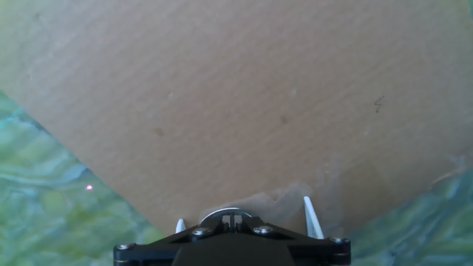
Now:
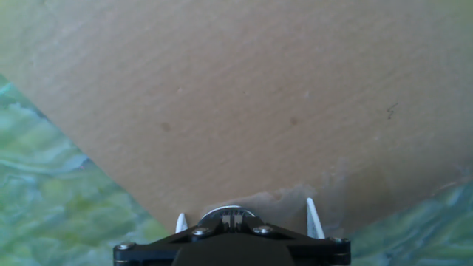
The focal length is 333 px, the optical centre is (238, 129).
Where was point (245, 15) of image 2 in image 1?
[228, 19]
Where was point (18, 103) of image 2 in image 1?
[16, 117]
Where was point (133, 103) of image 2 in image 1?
[126, 110]
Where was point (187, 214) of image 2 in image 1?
[186, 220]
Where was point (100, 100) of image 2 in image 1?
[95, 109]
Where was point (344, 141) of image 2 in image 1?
[334, 137]
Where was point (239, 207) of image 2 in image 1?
[237, 209]
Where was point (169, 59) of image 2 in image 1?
[159, 65]
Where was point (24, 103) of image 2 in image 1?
[22, 116]
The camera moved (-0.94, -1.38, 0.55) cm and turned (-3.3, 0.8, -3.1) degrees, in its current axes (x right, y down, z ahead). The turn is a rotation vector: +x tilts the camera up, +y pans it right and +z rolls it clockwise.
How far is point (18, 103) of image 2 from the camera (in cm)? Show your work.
In image 1: (16, 117)
Lens distortion: small
Without the rotation = (16, 117) rotated by (3.3, -0.8, 3.1) degrees = (10, 85)
Shift in y = 85 − 103 = -18 px
Pixels from centre = 85 − 129 = -44 px
Depth = (focal length × move down − pixels from centre × move ahead) / shift = (333 × (-1.38) − (-44) × 0.55) / (-18) = (-459.54 − (-24.2)) / (-18) = -435.34 / (-18) = 24.2 cm
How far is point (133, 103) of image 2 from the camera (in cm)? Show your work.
In image 1: (126, 110)
Lens distortion: small
Without the rotation = (126, 110) rotated by (3.3, -0.8, 3.1) degrees = (122, 84)
Shift in y = 84 − 103 = -19 px
Pixels from centre = 84 − 129 = -45 px
Depth = (focal length × move down − pixels from centre × move ahead) / shift = (333 × (-1.38) − (-45) × 0.55) / (-19) = (-459.54 − (-24.75)) / (-19) = -434.79 / (-19) = 22.9 cm
